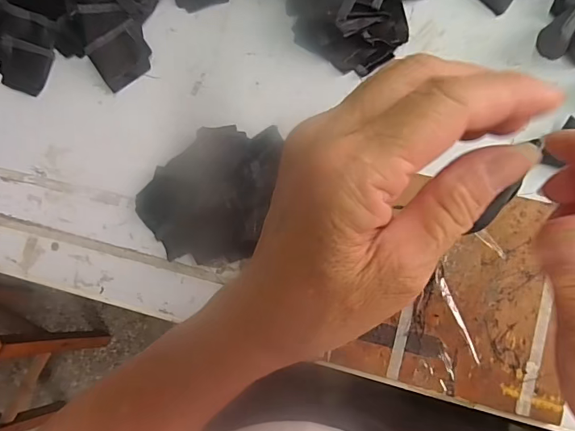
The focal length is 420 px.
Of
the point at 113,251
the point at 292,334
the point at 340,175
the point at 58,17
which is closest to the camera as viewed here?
the point at 340,175

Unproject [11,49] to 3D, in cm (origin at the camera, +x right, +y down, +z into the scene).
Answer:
(-28.1, -16.5, 44.2)

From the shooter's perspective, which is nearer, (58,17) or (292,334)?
(292,334)

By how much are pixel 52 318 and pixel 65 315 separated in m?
0.033

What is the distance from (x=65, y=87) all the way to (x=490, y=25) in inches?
16.50

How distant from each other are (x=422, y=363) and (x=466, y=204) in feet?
0.827

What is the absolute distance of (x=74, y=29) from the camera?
1.423 ft

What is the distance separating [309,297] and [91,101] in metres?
0.383

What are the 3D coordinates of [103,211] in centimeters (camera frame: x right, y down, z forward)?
(-17.5, -0.1, 40.1)

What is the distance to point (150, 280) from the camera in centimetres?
38.5

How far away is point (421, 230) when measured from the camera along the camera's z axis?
0.435 ft

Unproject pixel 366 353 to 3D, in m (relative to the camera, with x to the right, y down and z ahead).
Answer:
(0.066, 0.117, 0.345)

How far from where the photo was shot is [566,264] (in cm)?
13.1

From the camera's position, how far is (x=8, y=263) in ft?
1.290

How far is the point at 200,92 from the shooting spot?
1.403 feet

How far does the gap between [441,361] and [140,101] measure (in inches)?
14.37

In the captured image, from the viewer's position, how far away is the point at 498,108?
0.123 metres

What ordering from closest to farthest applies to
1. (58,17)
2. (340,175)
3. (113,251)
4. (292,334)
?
1. (340,175)
2. (292,334)
3. (113,251)
4. (58,17)

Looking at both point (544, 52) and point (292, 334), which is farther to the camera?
point (544, 52)

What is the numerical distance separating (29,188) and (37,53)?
0.139 meters

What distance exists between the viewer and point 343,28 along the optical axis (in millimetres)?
399

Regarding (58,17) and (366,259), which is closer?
(366,259)

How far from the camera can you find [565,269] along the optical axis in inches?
5.16
